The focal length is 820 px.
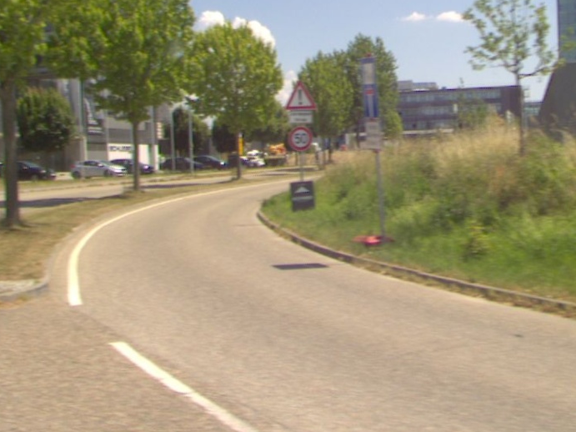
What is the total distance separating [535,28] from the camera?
40.9 feet

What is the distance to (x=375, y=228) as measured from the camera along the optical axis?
14.9 meters

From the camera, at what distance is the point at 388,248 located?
40.8 ft

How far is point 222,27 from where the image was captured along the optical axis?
44.3 metres

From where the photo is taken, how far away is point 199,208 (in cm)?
2747

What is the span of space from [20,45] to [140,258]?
4.90 meters

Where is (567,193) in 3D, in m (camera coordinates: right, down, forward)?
(4.03, -0.31, 11.49)

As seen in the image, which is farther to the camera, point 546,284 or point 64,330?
point 546,284

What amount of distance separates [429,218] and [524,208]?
7.18ft

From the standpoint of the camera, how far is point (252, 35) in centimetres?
4351

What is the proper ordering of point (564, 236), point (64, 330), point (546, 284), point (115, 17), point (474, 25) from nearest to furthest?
point (64, 330)
point (546, 284)
point (564, 236)
point (474, 25)
point (115, 17)

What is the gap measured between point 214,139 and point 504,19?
65.1 m

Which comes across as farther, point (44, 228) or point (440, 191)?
point (44, 228)

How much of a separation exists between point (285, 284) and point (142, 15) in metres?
20.9

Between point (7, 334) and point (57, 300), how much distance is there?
1.95 meters

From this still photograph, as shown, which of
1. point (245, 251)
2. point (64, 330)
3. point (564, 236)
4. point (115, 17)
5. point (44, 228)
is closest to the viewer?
point (64, 330)

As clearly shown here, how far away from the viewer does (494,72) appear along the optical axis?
1314 cm

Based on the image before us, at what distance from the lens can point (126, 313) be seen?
8741 millimetres

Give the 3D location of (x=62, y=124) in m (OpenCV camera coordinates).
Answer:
(-12.87, -5.09, 48.42)

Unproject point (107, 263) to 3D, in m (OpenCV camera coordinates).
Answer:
(-2.82, 0.72, 13.33)

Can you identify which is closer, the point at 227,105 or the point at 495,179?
the point at 495,179

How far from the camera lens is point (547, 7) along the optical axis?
13.1 meters

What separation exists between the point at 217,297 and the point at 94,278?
2.69 meters
